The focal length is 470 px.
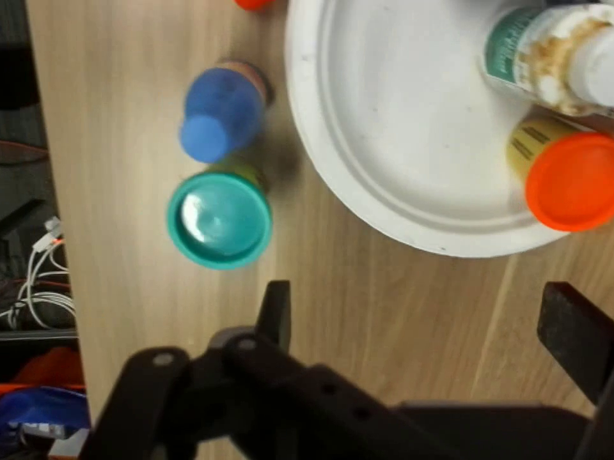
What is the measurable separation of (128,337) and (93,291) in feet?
0.13

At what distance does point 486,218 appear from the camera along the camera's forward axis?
0.928 feet

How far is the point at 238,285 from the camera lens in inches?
12.16

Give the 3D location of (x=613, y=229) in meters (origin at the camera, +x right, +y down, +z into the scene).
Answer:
(0.198, 0.000, 0.294)

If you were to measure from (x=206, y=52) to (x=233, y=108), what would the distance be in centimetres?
8.8

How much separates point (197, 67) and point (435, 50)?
127mm

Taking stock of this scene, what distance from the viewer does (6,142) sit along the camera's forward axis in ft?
4.43

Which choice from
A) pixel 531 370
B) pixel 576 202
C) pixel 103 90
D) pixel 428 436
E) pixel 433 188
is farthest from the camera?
pixel 531 370

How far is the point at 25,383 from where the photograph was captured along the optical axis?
1.31 metres

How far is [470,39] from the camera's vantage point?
24.5 cm

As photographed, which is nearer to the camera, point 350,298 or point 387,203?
point 387,203

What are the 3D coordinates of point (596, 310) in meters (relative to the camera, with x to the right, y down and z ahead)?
(0.082, 0.023, 0.129)

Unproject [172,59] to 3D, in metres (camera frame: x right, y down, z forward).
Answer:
(-0.071, -0.090, 0.251)

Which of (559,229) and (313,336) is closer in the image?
(559,229)

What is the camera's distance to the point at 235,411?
0.12m

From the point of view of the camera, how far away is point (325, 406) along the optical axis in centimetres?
8.6

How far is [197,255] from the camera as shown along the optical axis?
237 mm

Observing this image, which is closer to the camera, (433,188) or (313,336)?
(433,188)

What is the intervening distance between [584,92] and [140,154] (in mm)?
223

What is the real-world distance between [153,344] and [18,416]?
118.0 cm

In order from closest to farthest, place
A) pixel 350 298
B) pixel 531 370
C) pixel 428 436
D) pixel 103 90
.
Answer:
pixel 428 436 < pixel 103 90 < pixel 350 298 < pixel 531 370

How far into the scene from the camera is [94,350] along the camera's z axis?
33.1 centimetres

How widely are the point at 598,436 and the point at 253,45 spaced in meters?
0.23
